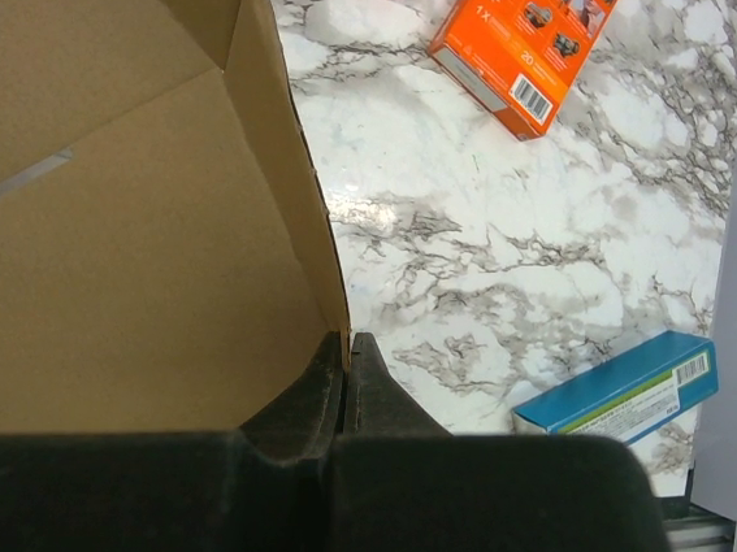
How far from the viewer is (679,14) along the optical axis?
1.434 feet

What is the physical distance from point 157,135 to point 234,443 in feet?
0.625

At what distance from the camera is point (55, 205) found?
0.673 feet

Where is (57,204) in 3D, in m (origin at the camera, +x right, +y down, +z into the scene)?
(-0.125, -0.029, 0.205)

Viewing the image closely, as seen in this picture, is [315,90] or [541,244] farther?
[541,244]

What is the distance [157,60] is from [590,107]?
33.5cm

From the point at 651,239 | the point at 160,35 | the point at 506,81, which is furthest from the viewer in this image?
the point at 651,239

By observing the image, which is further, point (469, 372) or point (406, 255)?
point (469, 372)

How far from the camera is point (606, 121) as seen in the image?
41.1cm

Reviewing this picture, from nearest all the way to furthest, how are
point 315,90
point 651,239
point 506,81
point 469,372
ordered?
point 315,90 < point 506,81 < point 469,372 < point 651,239

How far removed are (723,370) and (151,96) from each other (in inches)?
22.41

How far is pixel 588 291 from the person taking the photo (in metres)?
0.414

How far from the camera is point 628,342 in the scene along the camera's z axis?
43.7 cm

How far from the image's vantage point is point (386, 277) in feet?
1.124

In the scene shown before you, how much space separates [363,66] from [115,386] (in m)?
0.237

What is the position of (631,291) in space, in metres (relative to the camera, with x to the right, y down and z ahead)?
(0.226, 0.013, 0.434)

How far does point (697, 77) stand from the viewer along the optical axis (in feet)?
1.479

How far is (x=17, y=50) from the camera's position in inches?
7.65

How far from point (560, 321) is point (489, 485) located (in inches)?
15.80

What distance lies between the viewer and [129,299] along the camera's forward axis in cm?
20.7

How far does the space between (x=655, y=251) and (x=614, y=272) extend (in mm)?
53

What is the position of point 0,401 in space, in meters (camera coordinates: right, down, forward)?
(-0.153, 0.052, 0.211)

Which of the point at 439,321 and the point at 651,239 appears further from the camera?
the point at 651,239
